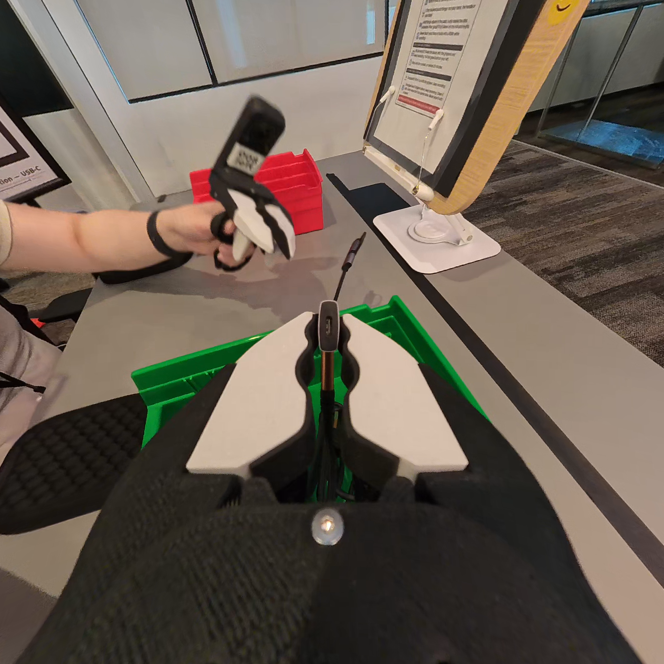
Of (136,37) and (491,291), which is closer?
(491,291)

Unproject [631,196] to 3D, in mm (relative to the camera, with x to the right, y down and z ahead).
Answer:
(2021, -913, 1879)

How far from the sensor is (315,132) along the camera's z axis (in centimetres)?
274.2

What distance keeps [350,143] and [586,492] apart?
11.115 ft

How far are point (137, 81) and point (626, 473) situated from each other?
335.2 cm

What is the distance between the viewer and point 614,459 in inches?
10.43

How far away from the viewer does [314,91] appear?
99.92 inches

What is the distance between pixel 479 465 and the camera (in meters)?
0.064

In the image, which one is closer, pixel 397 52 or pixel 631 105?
pixel 397 52

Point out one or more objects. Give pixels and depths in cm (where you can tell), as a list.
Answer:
- table [179,323]: 46.3 cm
- tablet stand [441,230]: 53.2 cm
- green bin [186,373]: 28.7 cm
- hub [328,328]: 12.5 cm
- loose dark cable plug [353,251]

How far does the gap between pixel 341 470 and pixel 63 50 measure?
10.651 feet

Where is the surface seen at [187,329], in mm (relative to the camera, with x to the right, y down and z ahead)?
(-233, -4, 450)

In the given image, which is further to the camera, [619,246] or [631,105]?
[631,105]

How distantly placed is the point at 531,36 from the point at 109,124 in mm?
3098

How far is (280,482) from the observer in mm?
73

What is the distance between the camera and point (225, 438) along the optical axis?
70mm

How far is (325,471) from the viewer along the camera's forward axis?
0.153 meters

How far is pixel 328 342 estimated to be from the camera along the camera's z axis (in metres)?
0.124
